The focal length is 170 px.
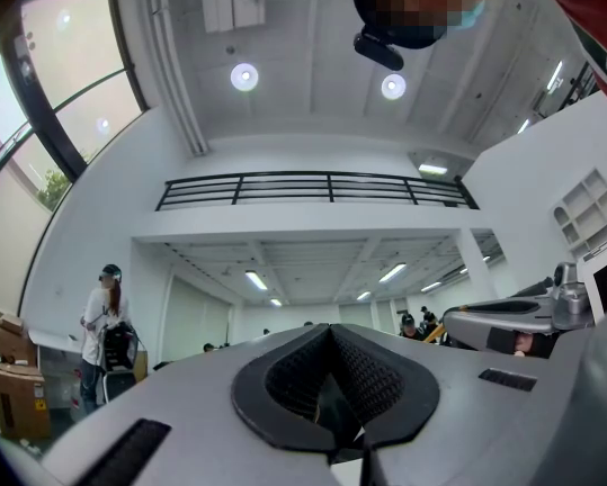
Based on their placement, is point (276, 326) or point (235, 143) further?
point (276, 326)

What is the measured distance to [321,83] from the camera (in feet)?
9.92

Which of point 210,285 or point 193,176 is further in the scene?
point 210,285

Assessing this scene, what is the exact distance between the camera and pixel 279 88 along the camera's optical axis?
3.02m

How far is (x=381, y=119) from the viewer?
3.63 meters

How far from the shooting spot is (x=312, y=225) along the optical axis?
6.636ft

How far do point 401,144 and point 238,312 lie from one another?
6.91 meters

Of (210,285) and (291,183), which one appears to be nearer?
(291,183)

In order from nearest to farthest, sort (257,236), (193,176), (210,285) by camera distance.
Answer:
(257,236) → (193,176) → (210,285)

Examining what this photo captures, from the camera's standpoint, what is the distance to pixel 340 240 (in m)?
2.66

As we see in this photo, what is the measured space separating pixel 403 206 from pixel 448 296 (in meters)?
6.00

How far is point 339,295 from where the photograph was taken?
17.840 ft

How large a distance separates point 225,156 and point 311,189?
6.775ft

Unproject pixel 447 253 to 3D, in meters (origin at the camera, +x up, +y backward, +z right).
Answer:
(-0.273, -3.230, 3.438)

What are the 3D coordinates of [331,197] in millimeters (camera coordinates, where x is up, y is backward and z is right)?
(683, -2445, 412)

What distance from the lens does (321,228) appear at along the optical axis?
2.00m

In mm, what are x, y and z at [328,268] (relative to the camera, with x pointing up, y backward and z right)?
(-550, -3603, 529)

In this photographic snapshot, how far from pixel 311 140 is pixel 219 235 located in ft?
8.74

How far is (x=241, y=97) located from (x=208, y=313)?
536.4 centimetres

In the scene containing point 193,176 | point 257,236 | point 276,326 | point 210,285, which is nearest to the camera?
point 257,236

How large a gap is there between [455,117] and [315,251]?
5835 mm

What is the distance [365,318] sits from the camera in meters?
6.24

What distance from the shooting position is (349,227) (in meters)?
2.00
